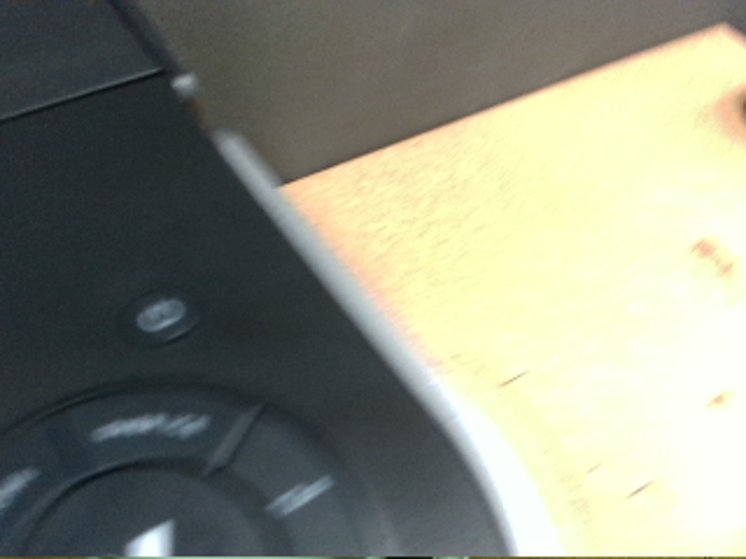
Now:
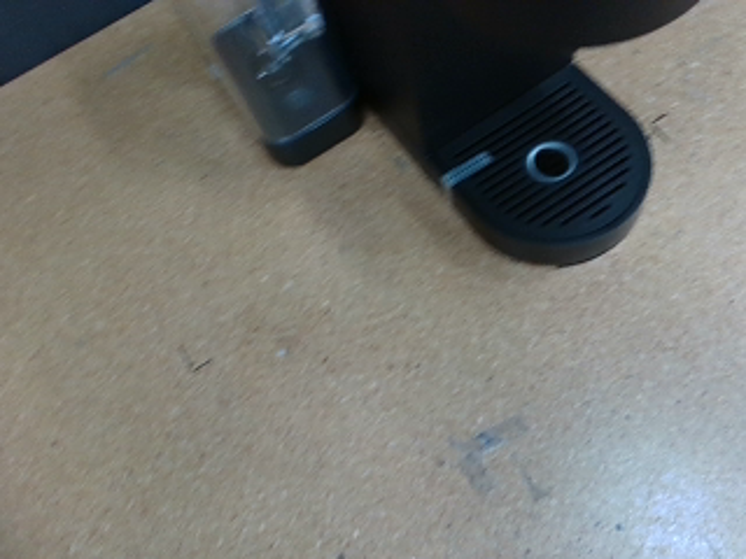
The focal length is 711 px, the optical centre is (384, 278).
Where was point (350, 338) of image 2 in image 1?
out of view
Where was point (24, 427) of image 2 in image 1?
out of view
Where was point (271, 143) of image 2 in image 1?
out of view
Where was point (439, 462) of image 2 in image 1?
out of view
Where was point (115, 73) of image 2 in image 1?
out of view
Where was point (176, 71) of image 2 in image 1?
out of view
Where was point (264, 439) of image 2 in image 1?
out of view
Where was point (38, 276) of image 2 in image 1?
out of view
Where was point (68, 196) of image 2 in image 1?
out of view
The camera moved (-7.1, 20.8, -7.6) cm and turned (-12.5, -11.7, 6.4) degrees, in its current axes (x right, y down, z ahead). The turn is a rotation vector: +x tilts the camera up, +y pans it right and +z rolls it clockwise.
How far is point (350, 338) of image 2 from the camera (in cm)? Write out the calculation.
Same point in image 1: out of view, so can't triangulate
Estimated depth ≈ 44.0 cm
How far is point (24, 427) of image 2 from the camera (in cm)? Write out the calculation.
Same point in image 1: out of view, so can't triangulate
Estimated depth ≈ 45.0 cm
